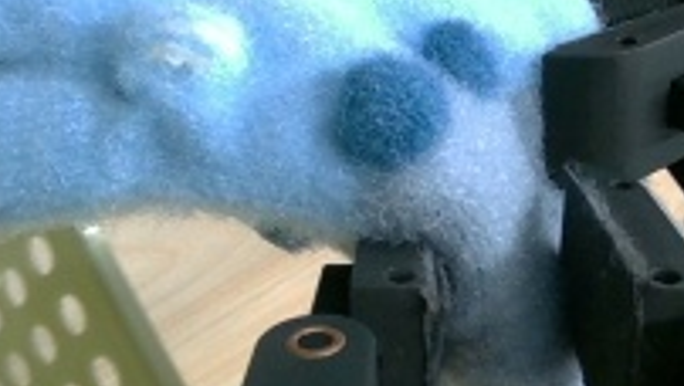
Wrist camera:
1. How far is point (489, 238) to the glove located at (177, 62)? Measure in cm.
Around 4 cm, point to point.
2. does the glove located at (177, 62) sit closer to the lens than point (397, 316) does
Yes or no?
No
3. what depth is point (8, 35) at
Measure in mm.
About 90 mm.
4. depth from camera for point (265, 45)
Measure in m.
That's 0.09 m.
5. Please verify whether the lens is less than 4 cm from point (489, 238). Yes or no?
No
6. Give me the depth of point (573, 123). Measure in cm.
The depth is 11 cm.
